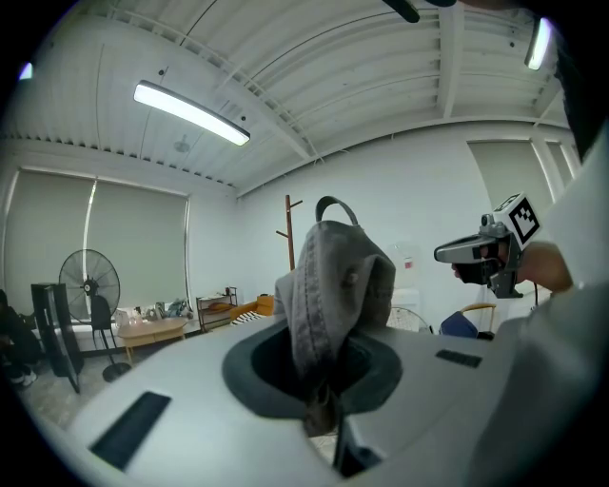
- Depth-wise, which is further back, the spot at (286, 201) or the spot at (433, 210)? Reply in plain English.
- I'd go with the spot at (433, 210).
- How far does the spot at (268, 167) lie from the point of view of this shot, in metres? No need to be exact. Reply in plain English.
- 2.3 metres, roughly.
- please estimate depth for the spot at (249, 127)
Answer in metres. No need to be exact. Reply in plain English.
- Around 1.4 metres.
